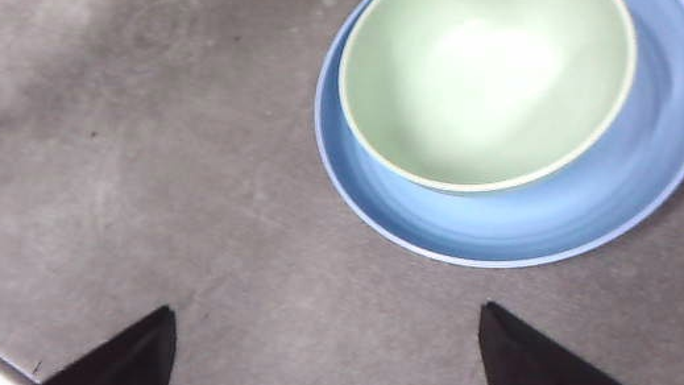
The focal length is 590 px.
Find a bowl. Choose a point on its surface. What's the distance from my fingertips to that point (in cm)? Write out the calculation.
Where the fingertips would meet: at (331, 324), depth ≈ 12.3 cm
Bowl: at (488, 65), depth ≈ 34.4 cm
Forward = object depth - fingertip depth = 34.4 - 12.3 = 22.1 cm
Right of the fingertips ≈ 9.2 cm
Down from the fingertips ≈ -9.7 cm
Distance = √(forward² + right² + down²) = √(22.1² + 9.2² + (-9.7)²) = 25.8 cm
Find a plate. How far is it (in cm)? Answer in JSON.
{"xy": [526, 223], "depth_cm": 30.4}
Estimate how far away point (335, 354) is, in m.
0.312
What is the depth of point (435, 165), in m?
0.330
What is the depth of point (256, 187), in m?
0.365
